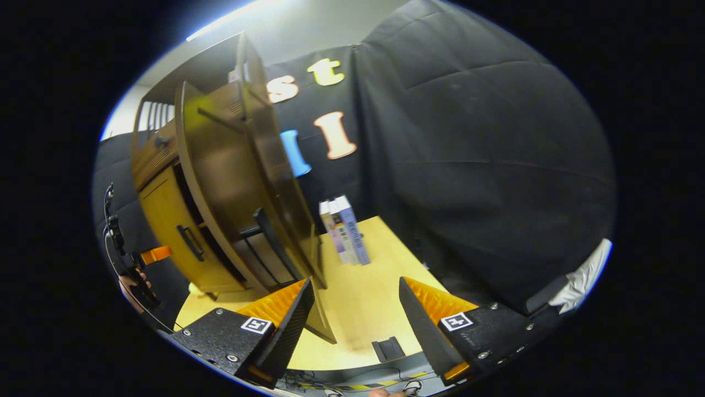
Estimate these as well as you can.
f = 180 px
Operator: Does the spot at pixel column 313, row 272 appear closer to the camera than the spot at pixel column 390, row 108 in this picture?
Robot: Yes.
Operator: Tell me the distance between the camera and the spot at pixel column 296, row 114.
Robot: 0.891 m.
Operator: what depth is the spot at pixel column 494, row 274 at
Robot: 0.443 m.
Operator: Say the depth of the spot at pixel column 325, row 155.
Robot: 0.984 m.
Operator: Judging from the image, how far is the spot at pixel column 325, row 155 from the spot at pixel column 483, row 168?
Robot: 0.817 m.
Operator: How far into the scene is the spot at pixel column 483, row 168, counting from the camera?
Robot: 0.419 m.
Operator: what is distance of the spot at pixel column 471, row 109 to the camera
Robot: 0.369 m.
